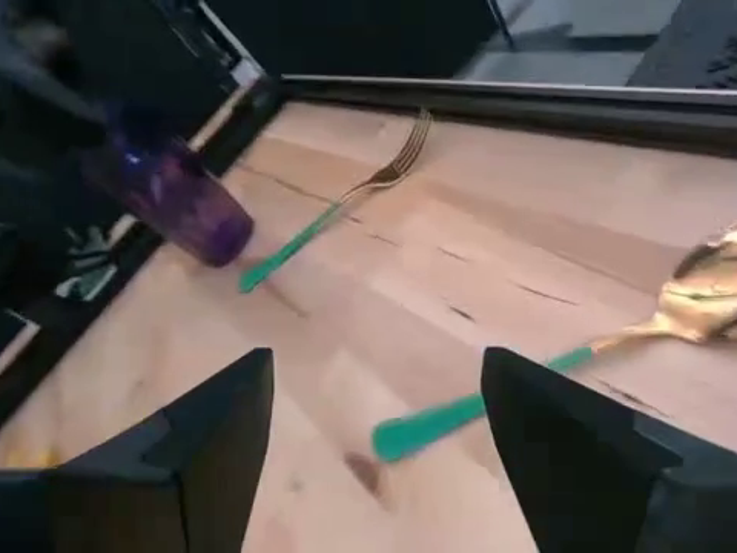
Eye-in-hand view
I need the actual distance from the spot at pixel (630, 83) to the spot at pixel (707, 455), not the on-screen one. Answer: 21.2 inches
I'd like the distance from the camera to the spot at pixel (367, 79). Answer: 18.5 inches
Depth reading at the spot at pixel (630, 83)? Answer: 20.1 inches
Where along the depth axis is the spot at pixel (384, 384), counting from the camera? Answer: 10.7 inches
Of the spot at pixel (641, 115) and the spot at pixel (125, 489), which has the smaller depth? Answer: the spot at pixel (125, 489)
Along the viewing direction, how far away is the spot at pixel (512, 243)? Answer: 11.1 inches
